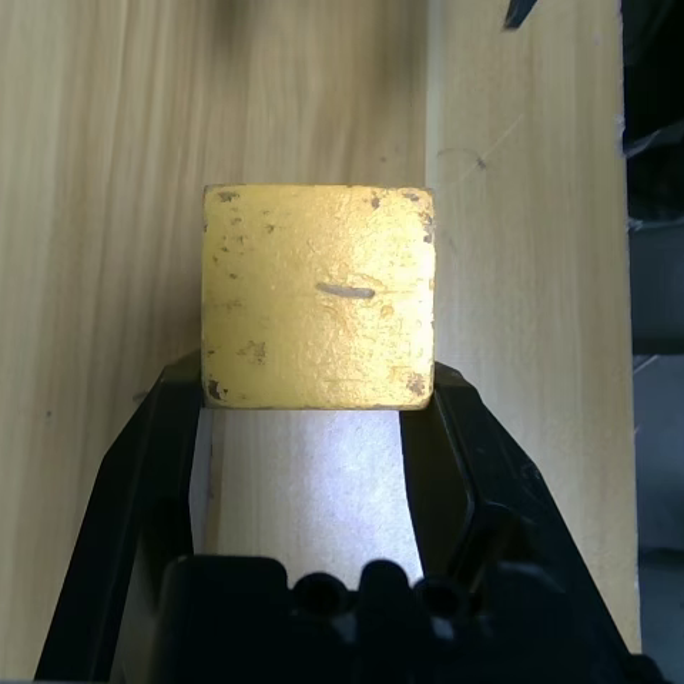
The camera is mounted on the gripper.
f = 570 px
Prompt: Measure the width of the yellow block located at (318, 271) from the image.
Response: 4.1 centimeters

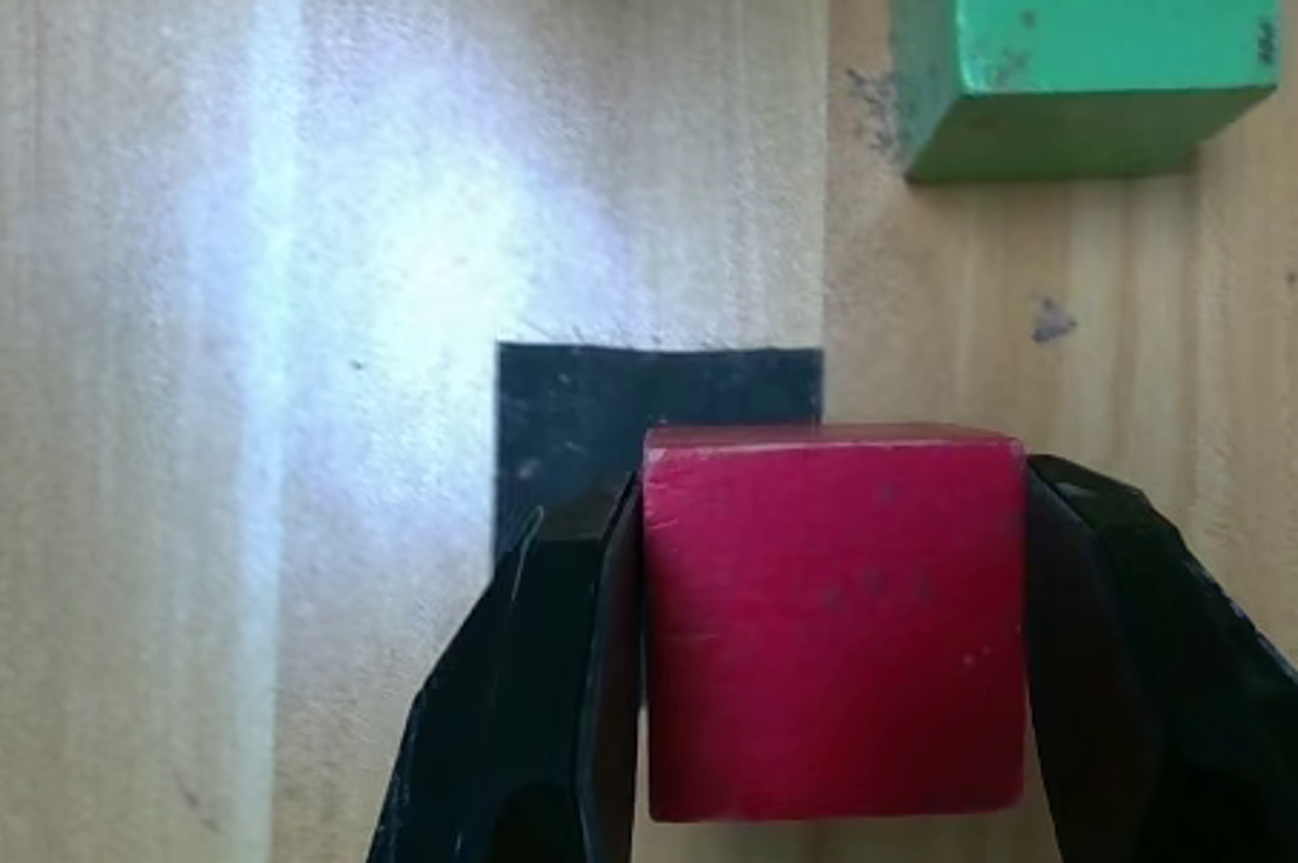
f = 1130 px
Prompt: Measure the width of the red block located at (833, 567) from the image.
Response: 3.8 centimeters

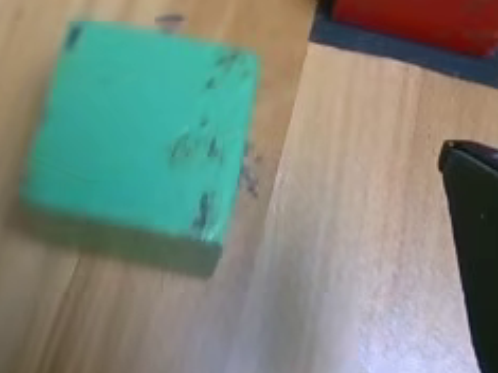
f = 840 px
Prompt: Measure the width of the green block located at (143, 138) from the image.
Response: 3.7 centimeters

